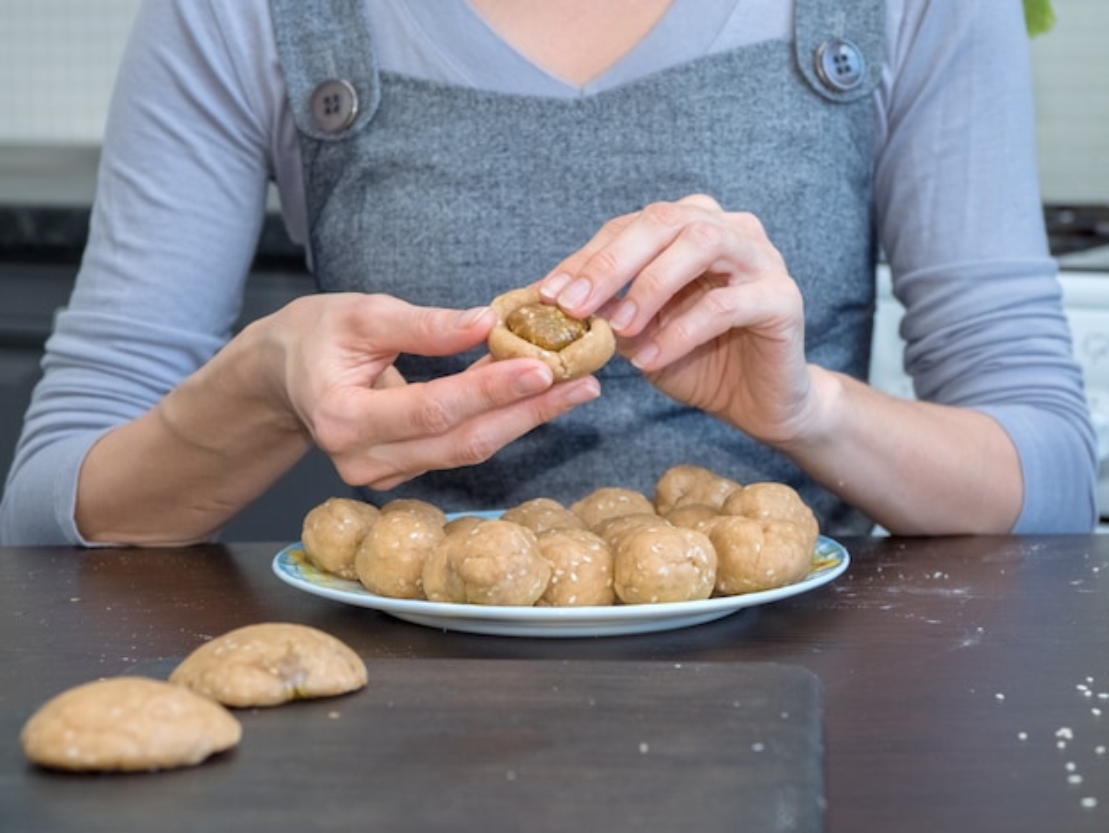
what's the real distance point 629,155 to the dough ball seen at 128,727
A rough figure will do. 2 ft
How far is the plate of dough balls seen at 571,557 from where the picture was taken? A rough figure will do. 4 ft
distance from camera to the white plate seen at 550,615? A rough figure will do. 4 ft
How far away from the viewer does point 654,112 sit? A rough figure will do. 5 ft
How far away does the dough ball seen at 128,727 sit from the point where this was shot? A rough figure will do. 3 ft
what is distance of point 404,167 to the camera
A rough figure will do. 5 ft
